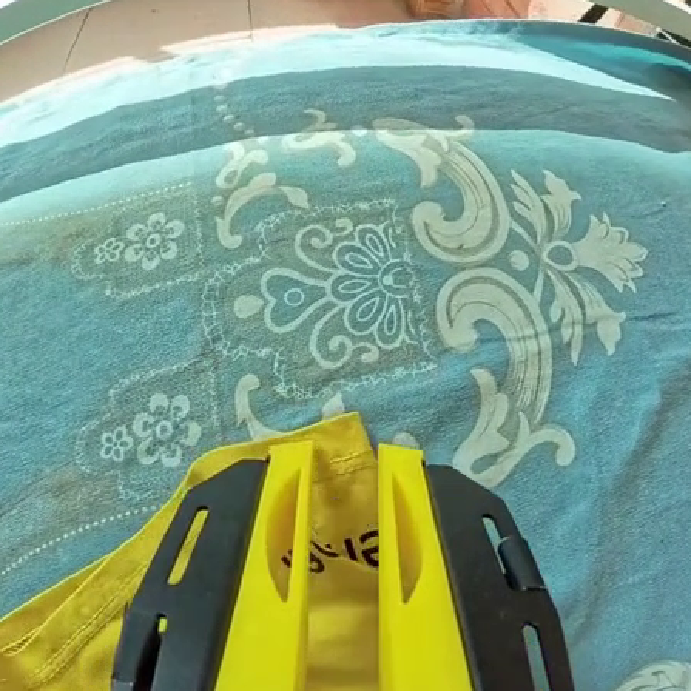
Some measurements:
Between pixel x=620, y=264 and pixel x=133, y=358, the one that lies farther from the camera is pixel x=620, y=264.
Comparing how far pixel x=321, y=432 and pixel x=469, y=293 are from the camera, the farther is pixel x=469, y=293.
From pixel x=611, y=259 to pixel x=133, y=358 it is 14.2 in.
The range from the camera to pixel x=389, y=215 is 12.3 in.
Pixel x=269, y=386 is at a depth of 10.4 in.
